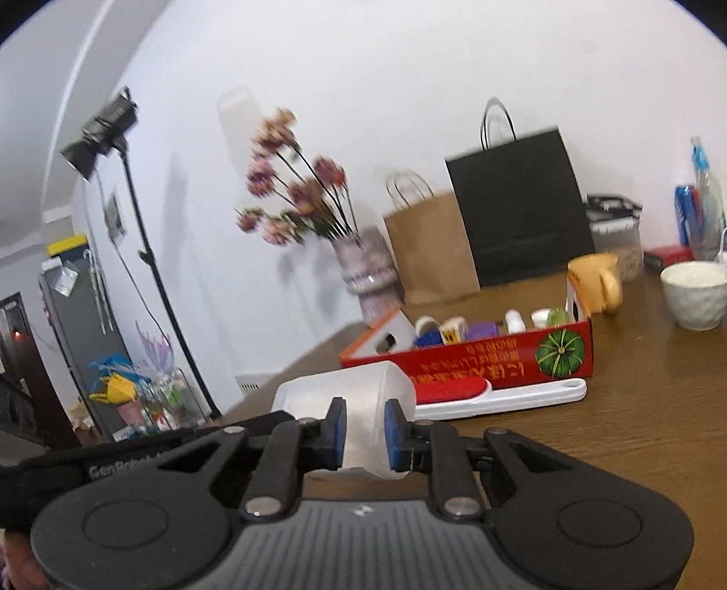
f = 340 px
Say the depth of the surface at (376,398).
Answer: Somewhere near 0.157 metres.
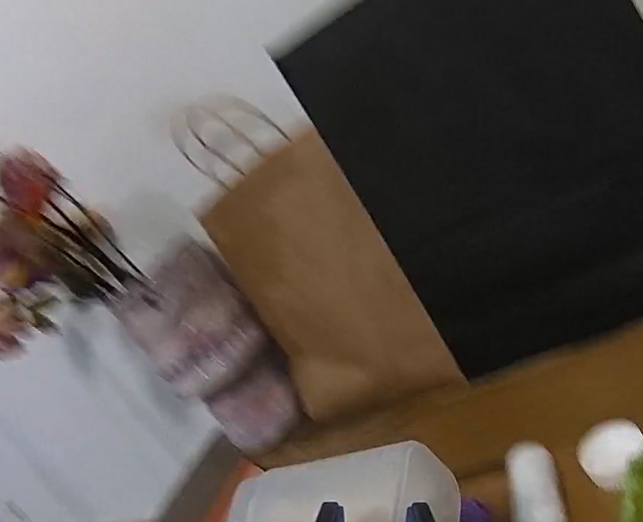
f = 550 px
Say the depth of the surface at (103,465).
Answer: Somewhere near 1.038 metres.
